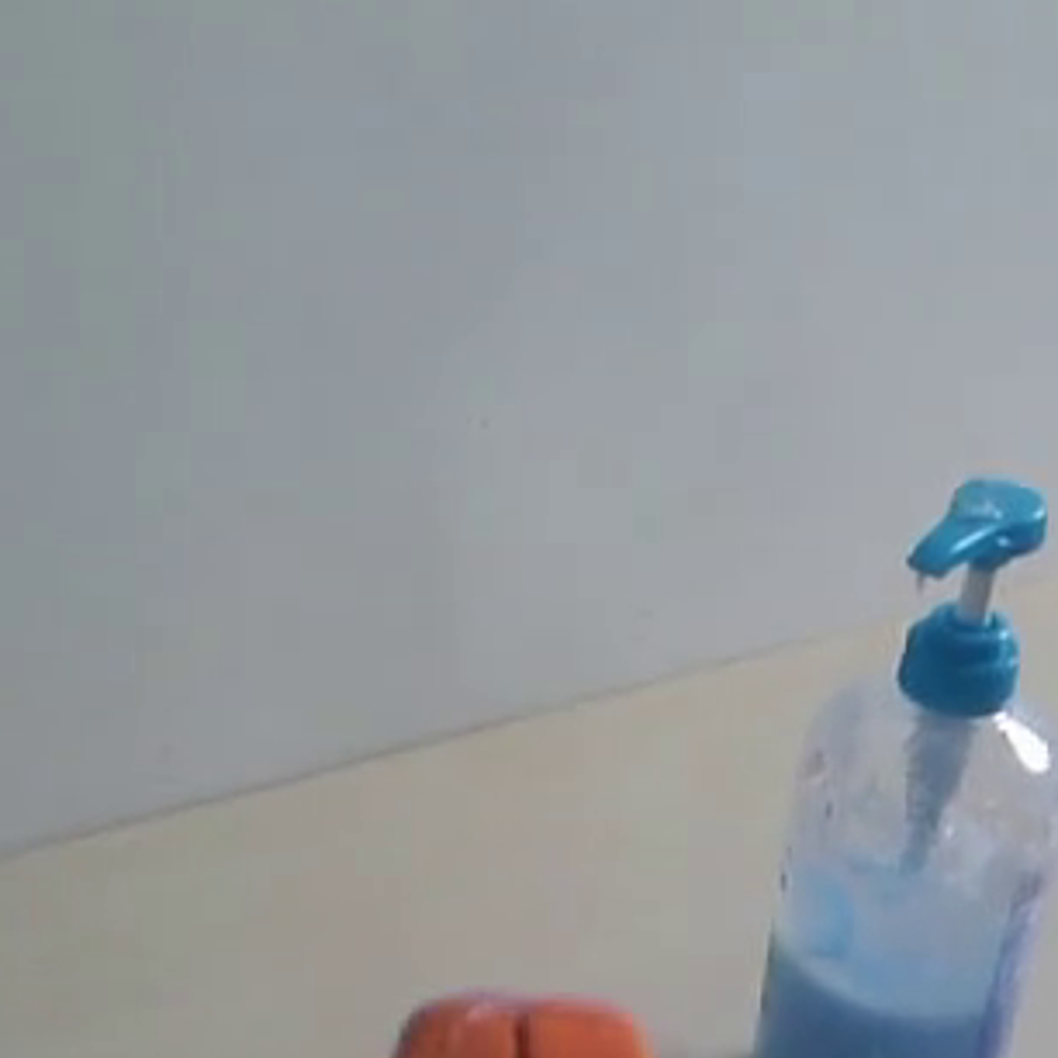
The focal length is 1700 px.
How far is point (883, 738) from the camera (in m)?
0.526
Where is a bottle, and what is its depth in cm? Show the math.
Position in the image: (931, 790)
Edge pixels: (791, 819), (1054, 866)
Size in pixels = sqrt((1054 - 791)^2 + (866 - 819)^2) = 267 px
True size ≈ 8.1 cm
Depth = focal length * true size / size in pixels = 1700 * 8.1 / 267 = 51.6 cm
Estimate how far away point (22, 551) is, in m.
0.672
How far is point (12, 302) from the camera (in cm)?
62.1
